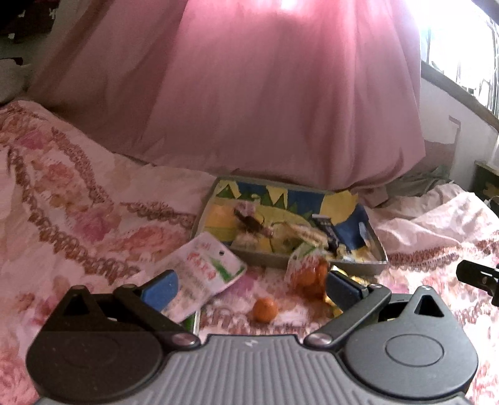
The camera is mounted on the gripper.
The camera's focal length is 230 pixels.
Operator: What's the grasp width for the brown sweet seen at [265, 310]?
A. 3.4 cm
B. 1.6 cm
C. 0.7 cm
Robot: A
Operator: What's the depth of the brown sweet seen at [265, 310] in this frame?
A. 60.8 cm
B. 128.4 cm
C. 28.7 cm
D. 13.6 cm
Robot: C
